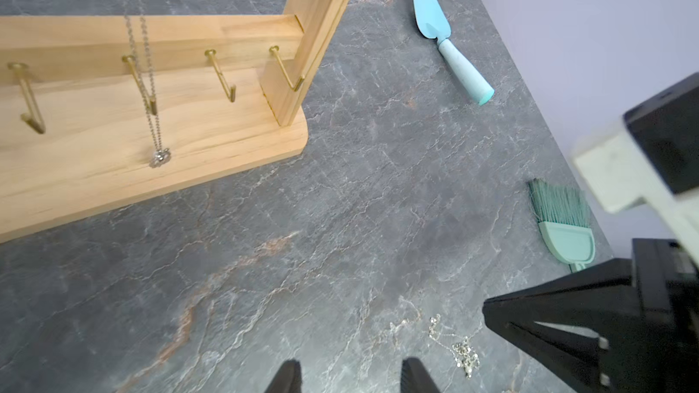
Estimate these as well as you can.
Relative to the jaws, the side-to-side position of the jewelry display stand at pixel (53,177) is 176mm left.
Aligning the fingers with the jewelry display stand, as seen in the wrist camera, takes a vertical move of 26mm up.
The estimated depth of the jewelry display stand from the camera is 174mm.
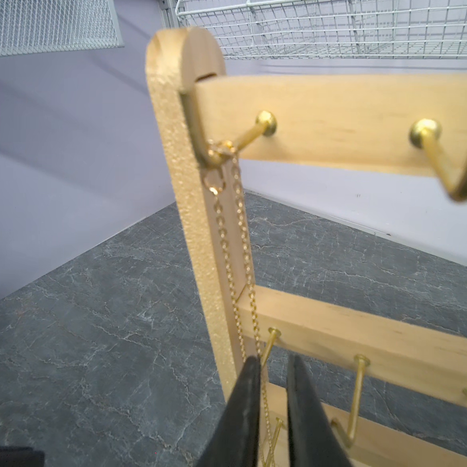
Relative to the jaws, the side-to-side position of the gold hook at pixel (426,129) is 35mm right.
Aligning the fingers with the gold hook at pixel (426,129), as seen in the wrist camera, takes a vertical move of 78mm up.
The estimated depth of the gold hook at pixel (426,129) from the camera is 60mm.
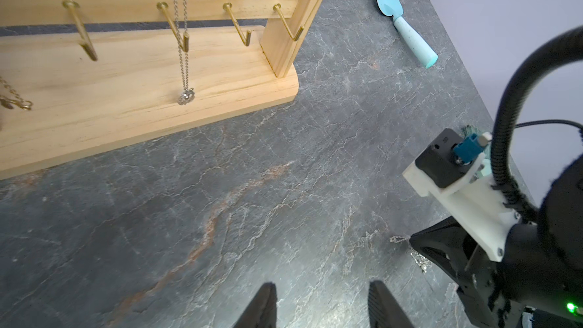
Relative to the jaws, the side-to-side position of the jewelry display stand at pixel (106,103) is 158mm left.
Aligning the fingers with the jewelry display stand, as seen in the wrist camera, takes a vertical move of 54mm up.
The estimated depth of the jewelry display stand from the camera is 165mm.
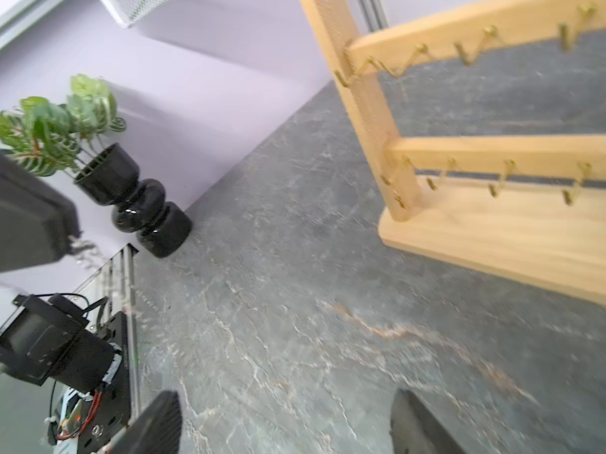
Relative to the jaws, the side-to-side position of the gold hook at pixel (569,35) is 129mm right.
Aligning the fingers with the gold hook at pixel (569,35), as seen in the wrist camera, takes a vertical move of 91mm up.
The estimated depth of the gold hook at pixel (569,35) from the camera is 151mm.
